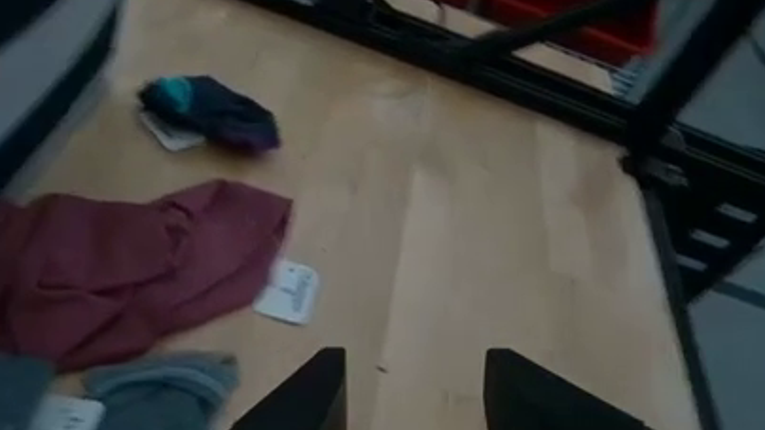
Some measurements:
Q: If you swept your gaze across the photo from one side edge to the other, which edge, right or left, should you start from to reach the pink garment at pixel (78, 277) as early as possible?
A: left
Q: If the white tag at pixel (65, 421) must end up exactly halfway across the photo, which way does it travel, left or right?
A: right
